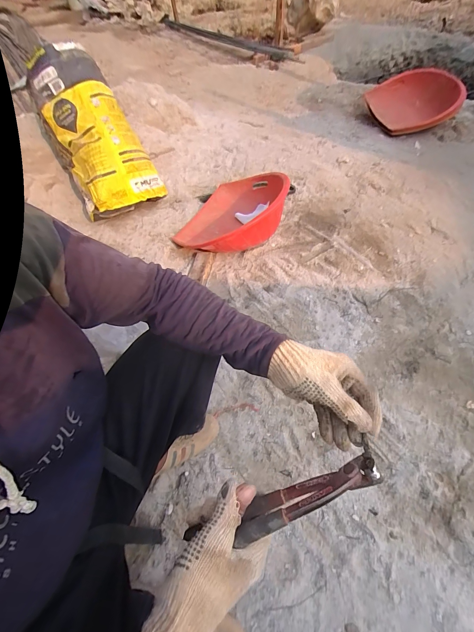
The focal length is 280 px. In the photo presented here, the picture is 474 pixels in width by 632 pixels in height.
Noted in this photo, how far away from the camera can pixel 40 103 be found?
1175 mm

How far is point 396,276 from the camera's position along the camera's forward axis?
95.7 cm

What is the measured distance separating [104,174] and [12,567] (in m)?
1.262

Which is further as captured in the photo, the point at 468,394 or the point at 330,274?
the point at 330,274

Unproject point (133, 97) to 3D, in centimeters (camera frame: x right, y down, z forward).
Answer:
(-58.9, -124.0, 158.0)

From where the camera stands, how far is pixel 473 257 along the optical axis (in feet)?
3.284

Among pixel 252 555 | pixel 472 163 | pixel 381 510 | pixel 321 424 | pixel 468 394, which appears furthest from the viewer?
pixel 472 163

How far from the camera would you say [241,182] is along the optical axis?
1.261m

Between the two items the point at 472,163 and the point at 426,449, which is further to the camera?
the point at 472,163

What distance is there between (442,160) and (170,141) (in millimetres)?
1477

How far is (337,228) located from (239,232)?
1.417 feet

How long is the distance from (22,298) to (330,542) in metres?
0.685

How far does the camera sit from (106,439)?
1.417ft

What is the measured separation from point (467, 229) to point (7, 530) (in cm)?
144.8

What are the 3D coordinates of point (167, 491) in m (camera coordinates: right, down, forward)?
(-0.160, 0.403, 0.640)

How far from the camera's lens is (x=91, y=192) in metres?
1.185

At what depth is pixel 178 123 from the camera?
1684mm

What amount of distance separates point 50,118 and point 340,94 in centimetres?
196.0

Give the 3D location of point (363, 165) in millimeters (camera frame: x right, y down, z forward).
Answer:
(627, -745, 1374)

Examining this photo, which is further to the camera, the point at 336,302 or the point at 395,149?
the point at 395,149

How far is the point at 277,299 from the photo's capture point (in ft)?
3.056

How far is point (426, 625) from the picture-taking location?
1.609 feet

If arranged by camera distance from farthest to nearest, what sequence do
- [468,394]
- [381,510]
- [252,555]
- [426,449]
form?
1. [468,394]
2. [426,449]
3. [381,510]
4. [252,555]
